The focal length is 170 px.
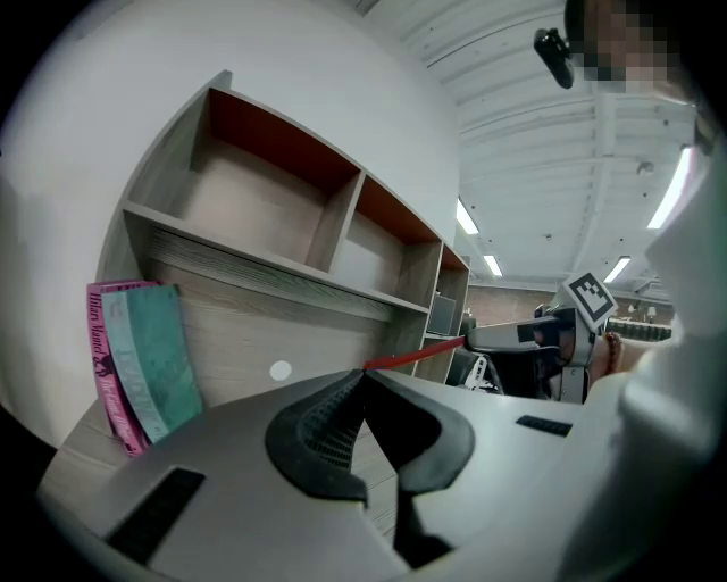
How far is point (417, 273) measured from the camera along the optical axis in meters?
0.504

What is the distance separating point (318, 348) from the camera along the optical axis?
15.80 inches

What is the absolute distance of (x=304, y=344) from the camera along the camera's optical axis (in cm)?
37.9

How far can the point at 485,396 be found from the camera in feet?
0.207

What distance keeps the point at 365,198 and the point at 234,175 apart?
284 mm

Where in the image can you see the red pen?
(416,356)

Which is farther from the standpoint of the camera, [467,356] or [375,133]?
[467,356]

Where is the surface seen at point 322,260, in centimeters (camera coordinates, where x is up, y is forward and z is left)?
(4.7, 29.7, 6.9)

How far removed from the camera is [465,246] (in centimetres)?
346.7

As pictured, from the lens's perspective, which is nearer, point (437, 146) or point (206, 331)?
point (206, 331)

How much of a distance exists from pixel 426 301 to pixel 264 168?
50.8 centimetres

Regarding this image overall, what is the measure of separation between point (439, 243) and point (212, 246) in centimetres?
52.5

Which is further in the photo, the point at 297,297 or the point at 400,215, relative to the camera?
the point at 400,215

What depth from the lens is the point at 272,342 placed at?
33.4cm

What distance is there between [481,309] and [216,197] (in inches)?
237.06

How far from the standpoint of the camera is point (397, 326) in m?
0.508

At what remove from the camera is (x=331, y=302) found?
1.310ft

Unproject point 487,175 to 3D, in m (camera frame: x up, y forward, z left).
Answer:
(1.387, 1.617, -1.573)
